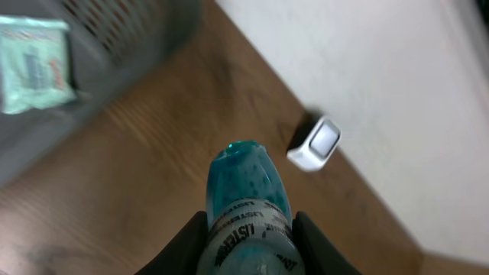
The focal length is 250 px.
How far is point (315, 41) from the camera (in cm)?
52.1
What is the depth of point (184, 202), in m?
0.483
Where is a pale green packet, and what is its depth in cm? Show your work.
Pixel: (34, 68)
Edge pixels: (32, 18), (39, 109)
Span in pixels = √((39 - 32)² + (109 - 18)²) = 91 px
Physical span ≈ 13.0 cm
Depth = focal length · physical span / span in pixels = 250 · 13.0 / 91 = 35.7 cm
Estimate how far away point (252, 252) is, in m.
0.069
